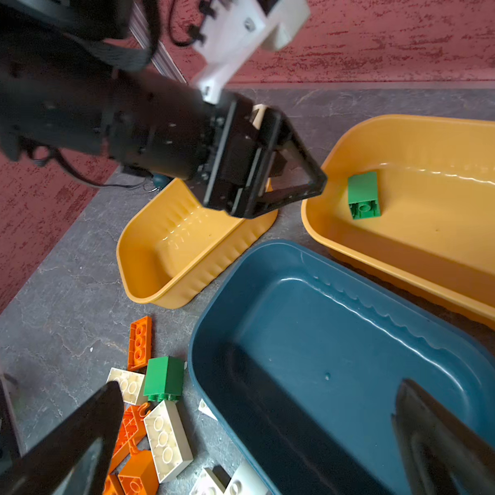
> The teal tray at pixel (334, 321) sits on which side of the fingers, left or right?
right
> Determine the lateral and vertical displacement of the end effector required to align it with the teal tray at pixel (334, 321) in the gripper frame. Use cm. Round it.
right 8 and down 11
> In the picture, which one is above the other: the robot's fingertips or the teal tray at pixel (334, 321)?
the teal tray at pixel (334, 321)
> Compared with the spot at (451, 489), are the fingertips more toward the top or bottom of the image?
top
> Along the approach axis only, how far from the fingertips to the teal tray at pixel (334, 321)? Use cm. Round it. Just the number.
17
